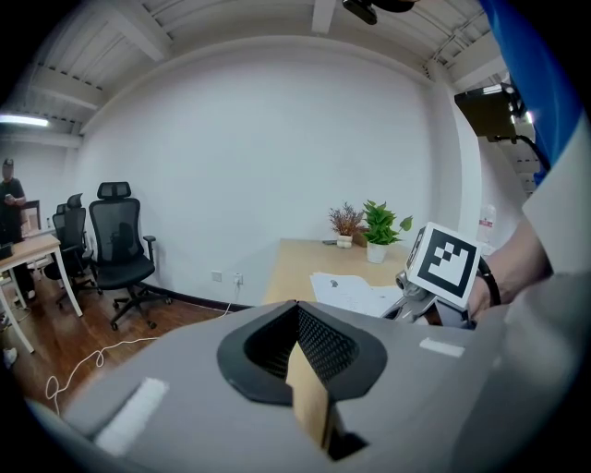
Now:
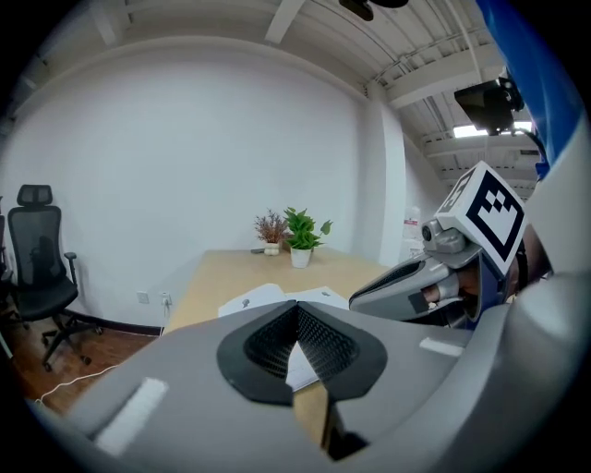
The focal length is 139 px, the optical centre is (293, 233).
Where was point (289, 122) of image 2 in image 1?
[356, 112]
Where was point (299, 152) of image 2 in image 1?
[370, 143]
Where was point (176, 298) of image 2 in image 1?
[247, 279]
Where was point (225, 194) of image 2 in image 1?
[299, 187]
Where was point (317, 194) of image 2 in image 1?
[389, 187]
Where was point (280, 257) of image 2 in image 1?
[352, 250]
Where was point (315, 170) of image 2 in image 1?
[387, 161]
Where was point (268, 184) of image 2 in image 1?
[340, 176]
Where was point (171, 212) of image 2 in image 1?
[248, 203]
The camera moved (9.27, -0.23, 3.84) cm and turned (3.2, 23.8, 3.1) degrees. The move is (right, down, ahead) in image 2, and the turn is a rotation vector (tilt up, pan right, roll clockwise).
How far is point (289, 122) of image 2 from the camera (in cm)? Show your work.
Same point in image 1: (356, 112)
Lens distortion: too large to triangulate
Depth by eye: about 99.5 cm
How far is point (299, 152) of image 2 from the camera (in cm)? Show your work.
Same point in image 1: (370, 143)
Lens distortion: too large to triangulate
Depth by eye: about 107.5 cm
